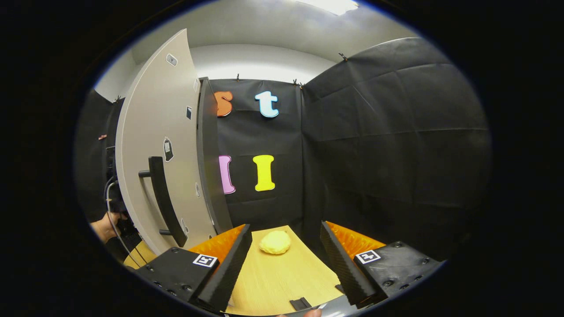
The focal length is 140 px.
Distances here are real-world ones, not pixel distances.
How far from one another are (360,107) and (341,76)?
29.6 centimetres

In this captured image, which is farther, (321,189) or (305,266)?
(321,189)

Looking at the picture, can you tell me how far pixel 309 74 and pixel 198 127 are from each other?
1648 mm

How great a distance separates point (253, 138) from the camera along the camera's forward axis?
996 mm

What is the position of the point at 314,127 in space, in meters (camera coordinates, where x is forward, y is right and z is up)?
(0.999, 0.237, 0.289)

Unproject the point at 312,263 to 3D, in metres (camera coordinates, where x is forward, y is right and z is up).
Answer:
(0.447, 0.129, -0.505)

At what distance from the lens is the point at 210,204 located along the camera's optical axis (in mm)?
387

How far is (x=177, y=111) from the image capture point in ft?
0.749

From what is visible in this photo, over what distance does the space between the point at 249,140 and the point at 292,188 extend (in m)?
0.543

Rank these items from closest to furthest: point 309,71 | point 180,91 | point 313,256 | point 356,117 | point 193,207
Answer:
point 180,91, point 193,207, point 313,256, point 356,117, point 309,71

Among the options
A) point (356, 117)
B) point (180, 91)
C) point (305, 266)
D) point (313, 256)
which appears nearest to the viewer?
point (180, 91)

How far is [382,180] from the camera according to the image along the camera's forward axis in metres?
0.514

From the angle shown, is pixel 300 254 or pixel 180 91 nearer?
pixel 180 91

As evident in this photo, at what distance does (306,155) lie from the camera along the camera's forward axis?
1104 millimetres

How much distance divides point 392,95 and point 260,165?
0.961 meters

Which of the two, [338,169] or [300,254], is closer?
[300,254]

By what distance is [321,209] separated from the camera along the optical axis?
0.934 metres

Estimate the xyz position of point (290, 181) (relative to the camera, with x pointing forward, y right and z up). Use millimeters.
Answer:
(1105, 61, -176)

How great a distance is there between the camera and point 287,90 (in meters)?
1.129

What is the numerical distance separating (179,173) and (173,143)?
0.074m

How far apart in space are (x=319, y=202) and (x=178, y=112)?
3.270 feet

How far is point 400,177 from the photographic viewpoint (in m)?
0.429

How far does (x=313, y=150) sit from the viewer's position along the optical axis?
1.020 metres
